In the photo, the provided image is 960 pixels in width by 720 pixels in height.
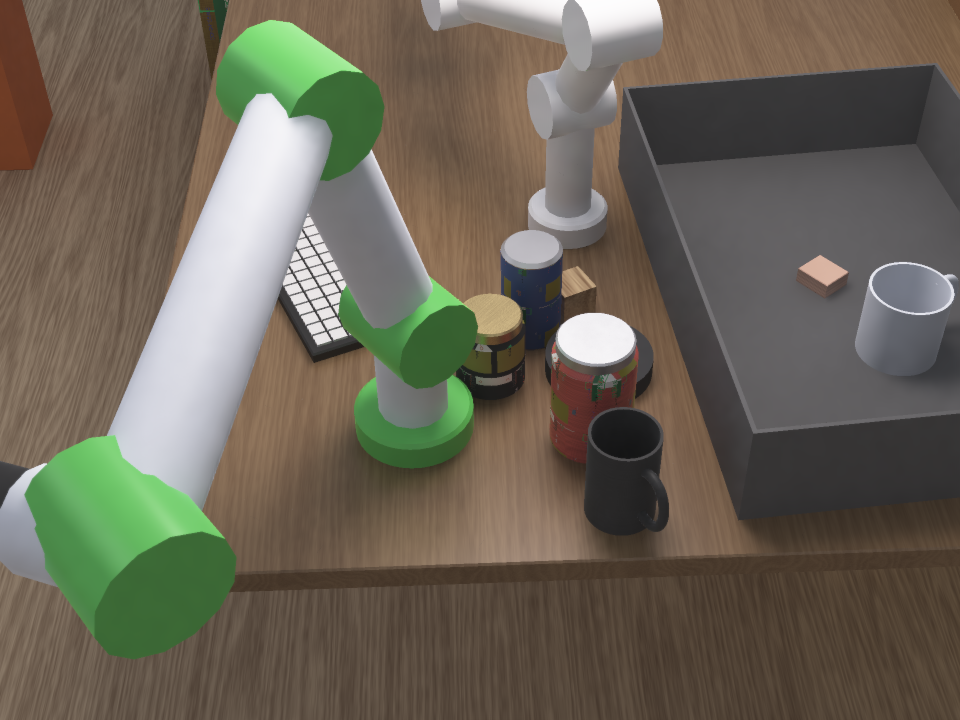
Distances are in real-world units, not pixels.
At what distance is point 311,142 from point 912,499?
69.3 centimetres

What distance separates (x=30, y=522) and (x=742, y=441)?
27.03 inches

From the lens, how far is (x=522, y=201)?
5.537 ft

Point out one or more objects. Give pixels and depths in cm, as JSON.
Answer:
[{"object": "block", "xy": [577, 294], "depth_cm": 149.1}]

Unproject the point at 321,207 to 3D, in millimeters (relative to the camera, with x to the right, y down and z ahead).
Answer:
(-132, -127, 1119)

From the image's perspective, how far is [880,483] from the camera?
4.222 feet

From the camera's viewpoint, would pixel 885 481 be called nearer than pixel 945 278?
Yes

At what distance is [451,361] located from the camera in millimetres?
1292

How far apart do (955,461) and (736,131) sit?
598mm

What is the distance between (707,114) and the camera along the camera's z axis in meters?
1.69

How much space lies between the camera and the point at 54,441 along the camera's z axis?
2.28 metres

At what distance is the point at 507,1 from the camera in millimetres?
1458

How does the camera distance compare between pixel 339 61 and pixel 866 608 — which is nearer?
pixel 339 61

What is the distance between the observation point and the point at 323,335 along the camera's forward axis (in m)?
1.48

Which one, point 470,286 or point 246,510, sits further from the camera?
point 470,286

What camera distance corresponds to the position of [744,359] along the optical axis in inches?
57.57

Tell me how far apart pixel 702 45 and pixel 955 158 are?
45.9 centimetres

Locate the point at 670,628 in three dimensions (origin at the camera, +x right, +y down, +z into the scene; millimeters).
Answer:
(280, 395, 1975)
